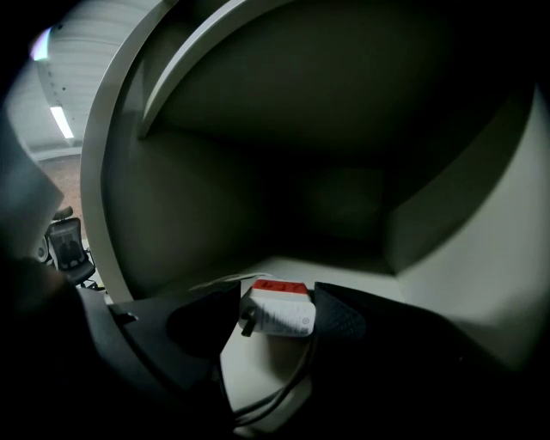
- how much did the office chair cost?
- Can't tell from the photo.
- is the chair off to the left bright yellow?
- No, it's dark, black or near it.
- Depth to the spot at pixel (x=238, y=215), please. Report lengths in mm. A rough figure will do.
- around 257 millimetres
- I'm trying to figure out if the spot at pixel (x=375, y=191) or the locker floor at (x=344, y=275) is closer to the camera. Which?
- the locker floor at (x=344, y=275)
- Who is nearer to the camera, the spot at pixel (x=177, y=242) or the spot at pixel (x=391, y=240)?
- the spot at pixel (x=177, y=242)
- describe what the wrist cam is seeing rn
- The camera is looking into a pale, mostly empty compartment with a shadowed back. Two black gripper fingers are at the bottom, with a small white and red item between them and some cable nearby. At the left edge there's a room with a dark office chair and ceiling lights.
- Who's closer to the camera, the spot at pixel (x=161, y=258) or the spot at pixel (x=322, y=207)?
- the spot at pixel (x=161, y=258)
